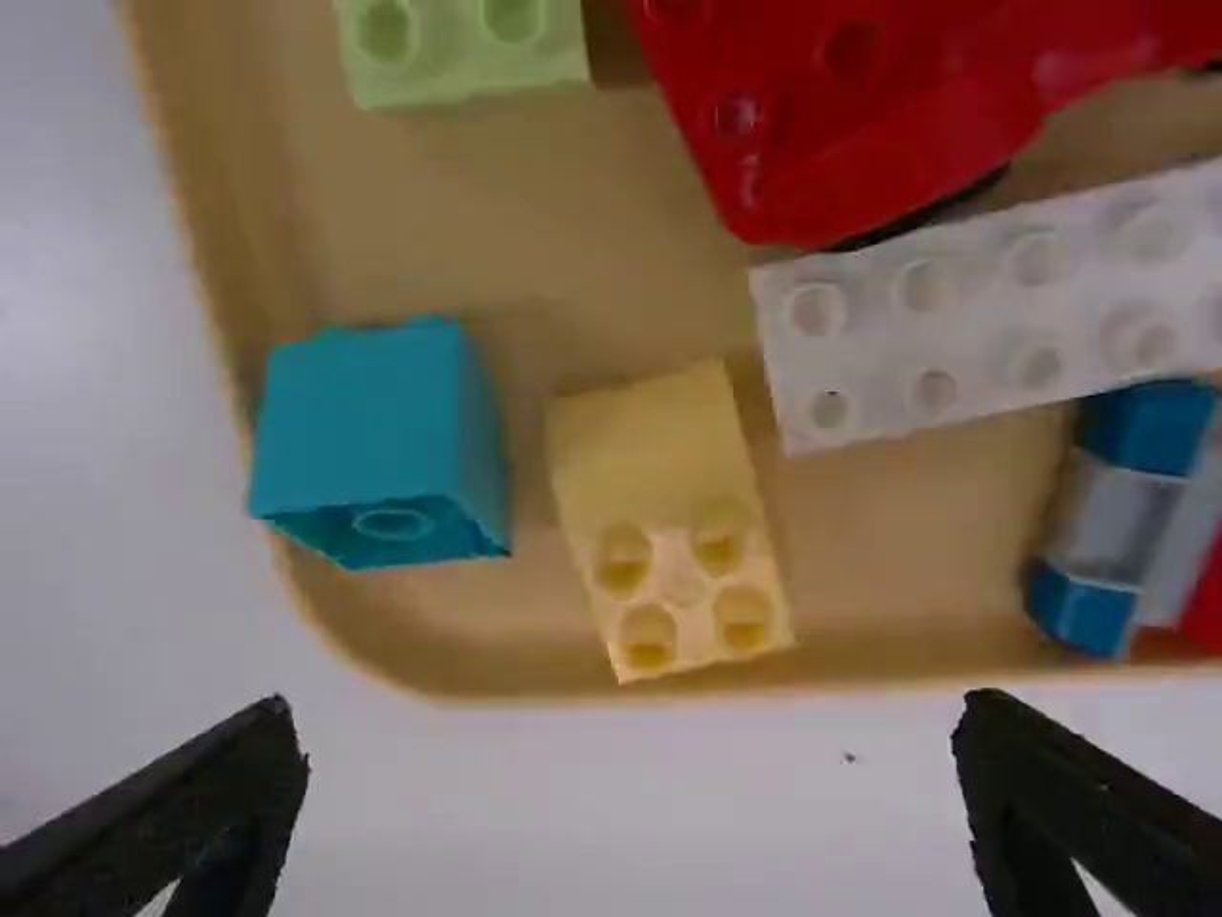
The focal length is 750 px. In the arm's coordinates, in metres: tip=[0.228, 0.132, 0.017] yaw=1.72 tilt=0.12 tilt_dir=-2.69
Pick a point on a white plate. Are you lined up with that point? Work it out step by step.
White plate: pixel (984, 308)
Spot straight below the gripper: (637, 602)
Error right in the image ≈ 0.051 m
Error up in the image ≈ 0.049 m
Image right, in the arm's axes = (cos(yaw), sin(yaw)) = (cos(1.72), sin(1.72)) = (-0.149, 0.989)
Image up, in the arm's axes = (-sin(yaw), cos(yaw)) = (-0.989, -0.149)
Move = error right × image right + error up × image up = 0.051 × (-0.149, 0.989) + 0.049 × (-0.989, -0.149) = (-0.056, 0.043) m
New position = tip + move = (0.228, 0.132) + (-0.056, 0.043) = (0.172, 0.175) m
Distance to move = √((-0.056)² + 0.043²) = 0.071 m
Lined up (within 0.02 m)? 0.071 ≥ 0.02, so no
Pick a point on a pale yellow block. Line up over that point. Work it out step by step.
Pale yellow block: pixel (678, 518)
Spot straight below the gripper: (637, 602)
Error right in the image ≈ 0.007 m
Error up in the image ≈ 0.016 m
Image right, in the arm's axes = (cos(yaw), sin(yaw)) = (cos(1.72), sin(1.72)) = (-0.149, 0.989)
Image up, in the arm's axes = (-sin(yaw), cos(yaw)) = (-0.989, -0.149)
Move = error right × image right + error up × image up = 0.007 × (-0.149, 0.989) + 0.016 × (-0.989, -0.149) = (-0.017, 0.005) m
New position = tip + move = (0.228, 0.132) + (-0.017, 0.005) = (0.211, 0.137) m
Distance to move = √((-0.017)² + 0.005²) = 0.018 m
Lined up before the move (within 0.02 m)? 0.018 < 0.02, so yes
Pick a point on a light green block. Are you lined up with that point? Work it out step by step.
Light green block: pixel (461, 39)
Spot straight below the gripper: (637, 602)
Error right in the image ≈ -0.022 m
Error up in the image ≈ 0.084 m
Image right, in the arm's axes = (cos(yaw), sin(yaw)) = (cos(1.72), sin(1.72)) = (-0.149, 0.989)
Image up, in the arm's axes = (-sin(yaw), cos(yaw)) = (-0.989, -0.149)
Move = error right × image right + error up × image up = -0.022 × (-0.149, 0.989) + 0.084 × (-0.989, -0.149) = (-0.080, -0.034) m
New position = tip + move = (0.228, 0.132) + (-0.080, -0.034) = (0.148, 0.098) m
Distance to move = √((-0.080)² + (-0.034)²) = 0.087 m
Lined up (within 0.02 m)? 0.087 ≥ 0.02, so no
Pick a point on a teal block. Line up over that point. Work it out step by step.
Teal block: pixel (373, 426)
Spot straight below the gripper: (637, 602)
Error right in the image ≈ -0.040 m
Error up in the image ≈ 0.031 m
Image right, in the arm's axes = (cos(yaw), sin(yaw)) = (cos(1.72), sin(1.72)) = (-0.149, 0.989)
Image up, in the arm's axes = (-sin(yaw), cos(yaw)) = (-0.989, -0.149)
Move = error right × image right + error up × image up = -0.040 × (-0.149, 0.989) + 0.031 × (-0.989, -0.149) = (-0.025, -0.044) m
New position = tip + move = (0.228, 0.132) + (-0.025, -0.044) = (0.203, 0.088) m
Distance to move = √((-0.025)² + (-0.044)²) = 0.051 m
Lined up before the move (within 0.02 m)? 0.051 ≥ 0.02, so no
